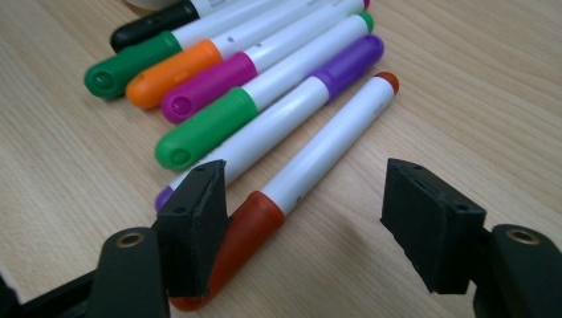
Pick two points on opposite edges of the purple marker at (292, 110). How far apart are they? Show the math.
Real size ≈ 1.4 cm
Edge pixels: (282, 97), (301, 121)
Size in the image = √((301 - 282)² + (121 - 97)²) = 31 px
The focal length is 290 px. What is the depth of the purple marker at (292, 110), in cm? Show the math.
Distance = focal length × real size / size in the image = 290 × 1.4 / 31 = 13.1 cm
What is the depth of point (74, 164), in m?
0.126
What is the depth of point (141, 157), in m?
0.129
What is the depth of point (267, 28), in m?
0.150
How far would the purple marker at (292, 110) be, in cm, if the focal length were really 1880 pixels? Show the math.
Distance = focal length × real size / size in the image = 1880 × 1.4 / 31 = 84.9 cm
